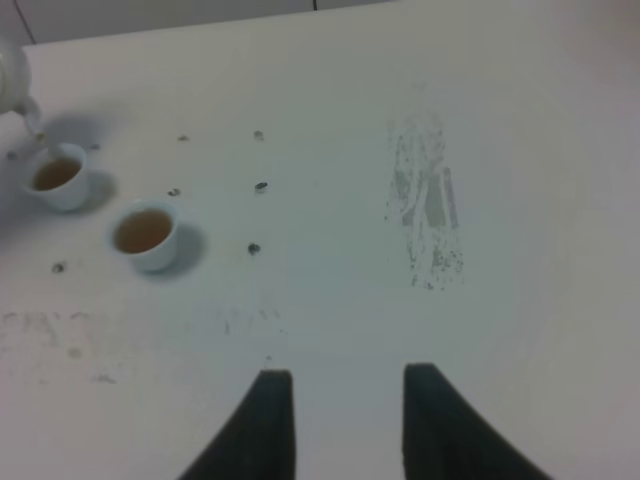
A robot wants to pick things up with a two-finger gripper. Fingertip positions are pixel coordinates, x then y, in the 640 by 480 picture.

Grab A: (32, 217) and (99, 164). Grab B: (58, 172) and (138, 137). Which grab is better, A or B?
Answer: A

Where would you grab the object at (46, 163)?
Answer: [[22, 212], [108, 167]]

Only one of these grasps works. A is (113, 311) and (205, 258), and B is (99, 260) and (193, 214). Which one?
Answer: B

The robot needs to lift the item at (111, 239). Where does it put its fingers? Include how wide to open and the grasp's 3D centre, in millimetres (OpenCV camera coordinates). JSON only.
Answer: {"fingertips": [[105, 270], [192, 219]], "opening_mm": 75, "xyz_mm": [-130, 0, 465]}

